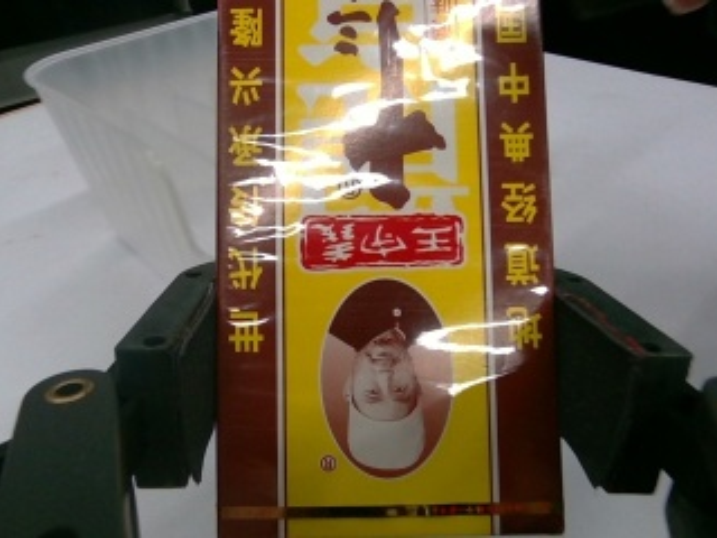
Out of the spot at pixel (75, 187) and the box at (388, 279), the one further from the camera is the spot at pixel (75, 187).
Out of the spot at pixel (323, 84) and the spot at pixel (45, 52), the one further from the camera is the spot at pixel (45, 52).
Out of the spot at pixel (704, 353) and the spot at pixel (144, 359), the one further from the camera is the spot at pixel (704, 353).
